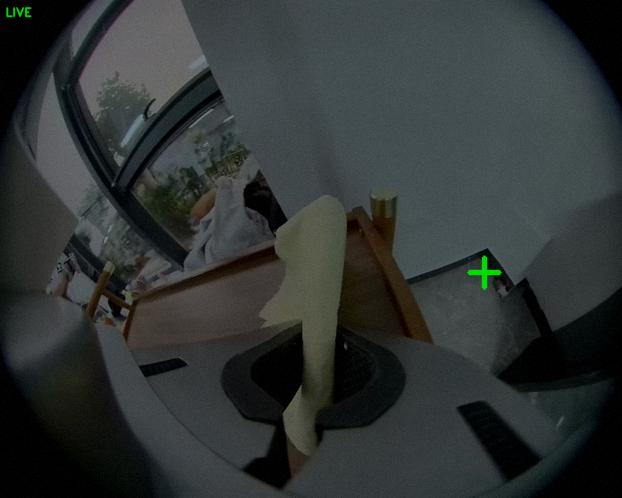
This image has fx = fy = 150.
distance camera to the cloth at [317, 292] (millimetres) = 82
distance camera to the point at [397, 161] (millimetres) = 270
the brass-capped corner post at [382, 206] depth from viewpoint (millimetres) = 113
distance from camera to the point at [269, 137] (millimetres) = 214
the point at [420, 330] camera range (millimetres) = 71
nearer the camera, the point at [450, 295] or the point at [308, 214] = point at [308, 214]
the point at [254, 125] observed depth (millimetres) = 195
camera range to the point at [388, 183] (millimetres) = 305
